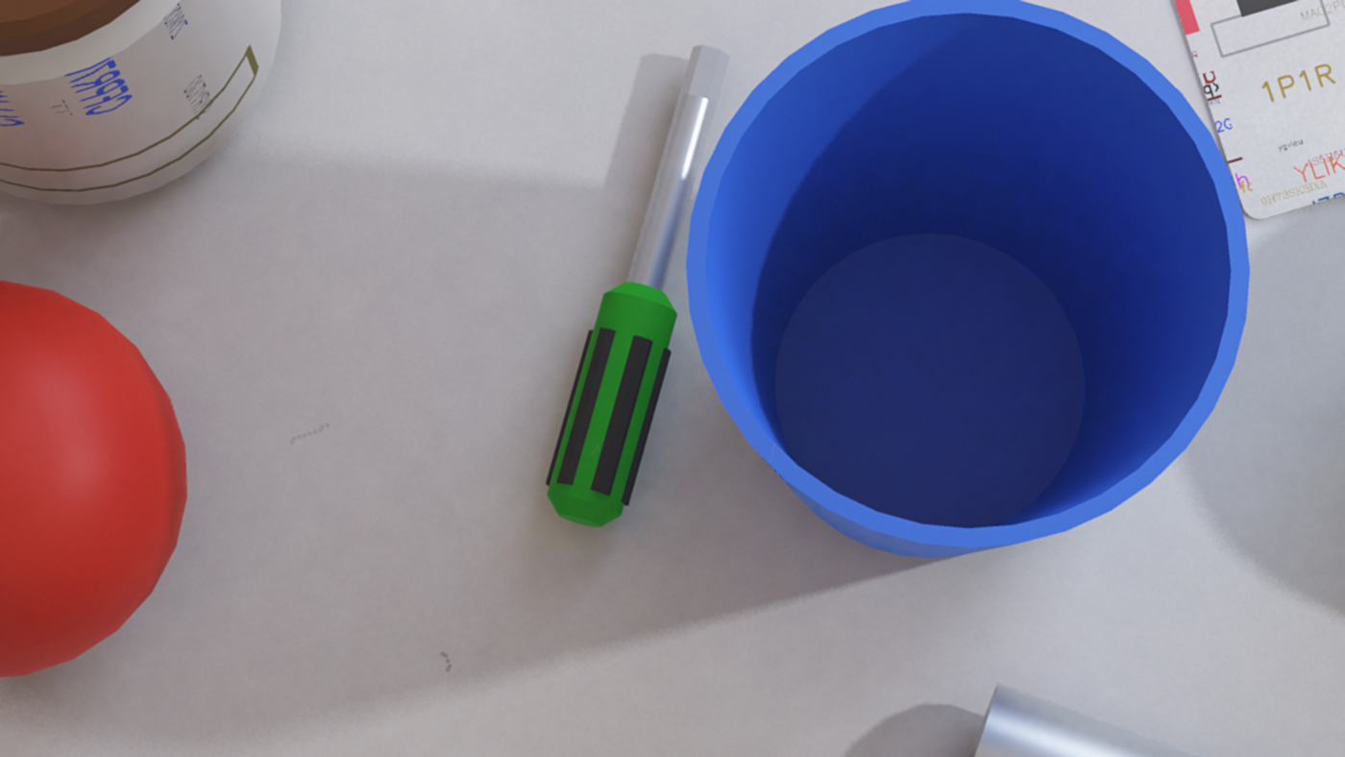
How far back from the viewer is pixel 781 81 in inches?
27.81

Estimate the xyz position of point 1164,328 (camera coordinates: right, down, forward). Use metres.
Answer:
(0.083, -0.008, 0.745)

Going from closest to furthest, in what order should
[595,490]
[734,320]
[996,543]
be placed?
1. [996,543]
2. [734,320]
3. [595,490]

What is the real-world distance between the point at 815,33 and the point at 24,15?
17.7 cm

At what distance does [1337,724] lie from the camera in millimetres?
800

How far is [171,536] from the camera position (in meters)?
0.77

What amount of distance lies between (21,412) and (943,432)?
170 millimetres

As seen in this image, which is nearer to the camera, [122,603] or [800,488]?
[800,488]

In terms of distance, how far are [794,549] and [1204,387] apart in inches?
5.02

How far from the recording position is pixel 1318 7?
0.82 m

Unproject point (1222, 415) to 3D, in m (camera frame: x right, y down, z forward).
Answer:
(0.101, 0.007, 0.810)

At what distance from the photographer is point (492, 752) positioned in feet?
2.62

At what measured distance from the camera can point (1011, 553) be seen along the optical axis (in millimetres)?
805

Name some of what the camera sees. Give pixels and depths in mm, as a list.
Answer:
- cup [966, 274]: 810 mm

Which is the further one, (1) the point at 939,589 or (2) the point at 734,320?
(1) the point at 939,589

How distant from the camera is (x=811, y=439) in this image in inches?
31.69

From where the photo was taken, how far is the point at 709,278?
2.318 feet

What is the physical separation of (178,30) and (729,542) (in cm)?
14.6
